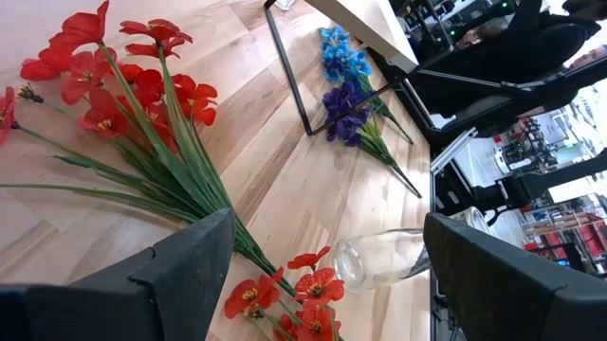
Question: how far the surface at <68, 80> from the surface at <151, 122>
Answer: 4.6 cm

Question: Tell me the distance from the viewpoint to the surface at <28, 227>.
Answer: 15.4 cm

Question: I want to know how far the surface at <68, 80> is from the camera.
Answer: 16.8 cm

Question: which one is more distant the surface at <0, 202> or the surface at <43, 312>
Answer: The surface at <0, 202>

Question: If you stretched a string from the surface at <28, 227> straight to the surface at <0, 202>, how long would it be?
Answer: 1.7 cm

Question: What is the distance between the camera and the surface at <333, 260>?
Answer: 32.3 cm

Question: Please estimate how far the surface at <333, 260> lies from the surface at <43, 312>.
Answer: 30.2 cm

